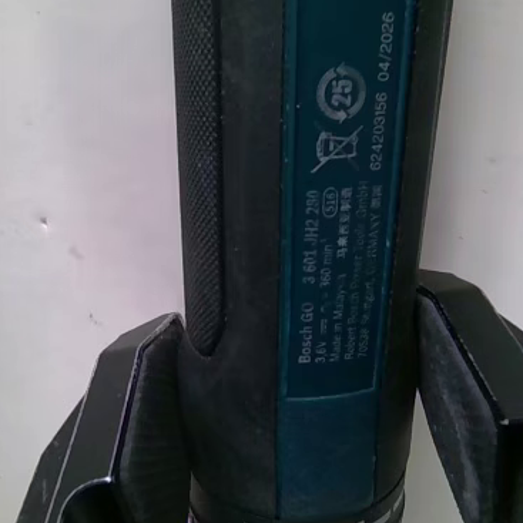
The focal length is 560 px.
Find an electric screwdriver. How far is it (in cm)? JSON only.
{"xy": [309, 43], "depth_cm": 6.1}
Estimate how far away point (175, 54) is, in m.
0.071
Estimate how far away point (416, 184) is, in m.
0.069
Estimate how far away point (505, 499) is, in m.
0.064
